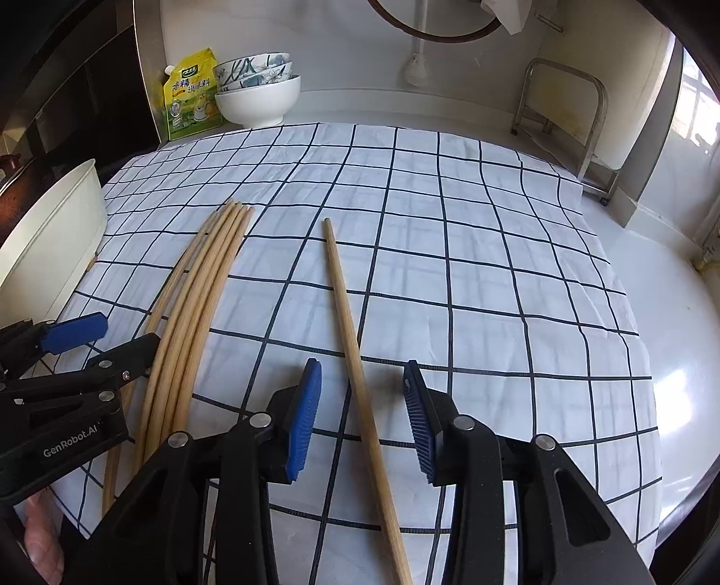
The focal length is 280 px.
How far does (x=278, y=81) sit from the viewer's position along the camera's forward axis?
27.3cm

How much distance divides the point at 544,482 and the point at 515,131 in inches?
21.05

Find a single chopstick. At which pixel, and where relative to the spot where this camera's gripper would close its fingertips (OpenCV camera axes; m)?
(356, 360), offset (-0.004, -0.012, -0.001)

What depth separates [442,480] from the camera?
0.065m

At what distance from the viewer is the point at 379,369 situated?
0.418 feet

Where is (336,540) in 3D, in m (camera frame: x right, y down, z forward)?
(-0.010, 0.093, 0.081)

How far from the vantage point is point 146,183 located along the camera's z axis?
25.7 centimetres

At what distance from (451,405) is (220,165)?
0.324 metres

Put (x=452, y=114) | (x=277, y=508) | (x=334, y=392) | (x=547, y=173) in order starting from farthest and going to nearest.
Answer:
(x=452, y=114) > (x=547, y=173) > (x=334, y=392) > (x=277, y=508)

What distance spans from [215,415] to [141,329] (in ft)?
0.272

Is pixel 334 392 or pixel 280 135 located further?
pixel 280 135

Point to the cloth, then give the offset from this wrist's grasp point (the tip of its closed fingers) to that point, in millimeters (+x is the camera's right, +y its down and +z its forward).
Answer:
[450, 252], offset (58, -72, 44)

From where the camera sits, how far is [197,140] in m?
0.296

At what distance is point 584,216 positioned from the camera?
0.220 m

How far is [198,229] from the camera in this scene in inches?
7.48

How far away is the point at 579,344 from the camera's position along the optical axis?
0.131m

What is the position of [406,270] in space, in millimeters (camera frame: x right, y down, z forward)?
(27, -22, 164)

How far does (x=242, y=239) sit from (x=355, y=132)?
184mm

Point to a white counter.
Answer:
(702,324)

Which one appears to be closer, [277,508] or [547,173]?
[277,508]
